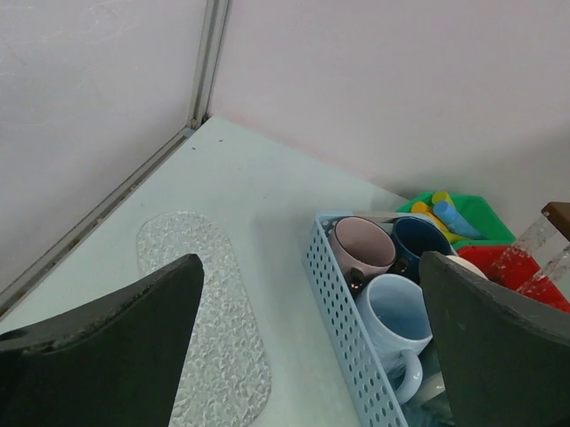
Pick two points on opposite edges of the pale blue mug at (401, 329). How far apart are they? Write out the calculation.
Real span ≈ 11.9 cm
Edge pixels: (378, 276), (422, 376)
Apparent span = √((422 − 378)² + (376 − 276)²) = 109 px
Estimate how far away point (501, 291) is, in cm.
10.2
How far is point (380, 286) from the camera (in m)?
0.461
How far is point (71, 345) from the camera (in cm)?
7.0
